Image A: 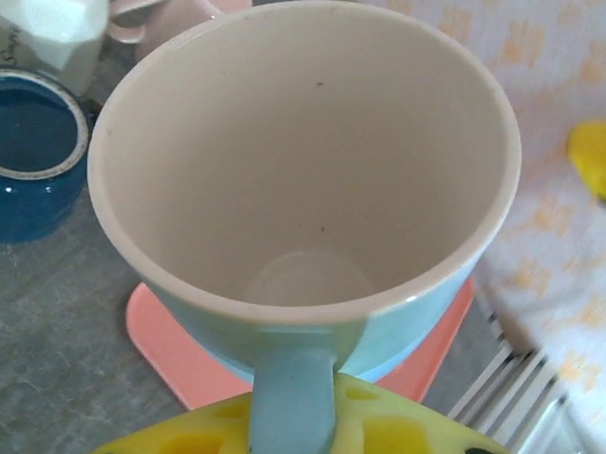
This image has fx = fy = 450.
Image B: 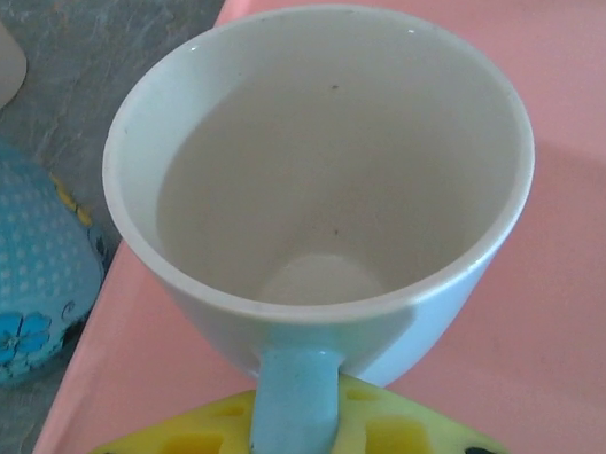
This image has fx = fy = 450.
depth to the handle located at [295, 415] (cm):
6.6
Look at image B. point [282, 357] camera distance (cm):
7.4
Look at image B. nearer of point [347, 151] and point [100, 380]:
point [347, 151]
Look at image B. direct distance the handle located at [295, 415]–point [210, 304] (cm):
2.1
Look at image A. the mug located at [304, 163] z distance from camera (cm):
13.9
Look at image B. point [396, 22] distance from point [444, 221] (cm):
5.0
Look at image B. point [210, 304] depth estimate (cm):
6.8
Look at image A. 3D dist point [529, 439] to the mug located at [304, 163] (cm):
59.1
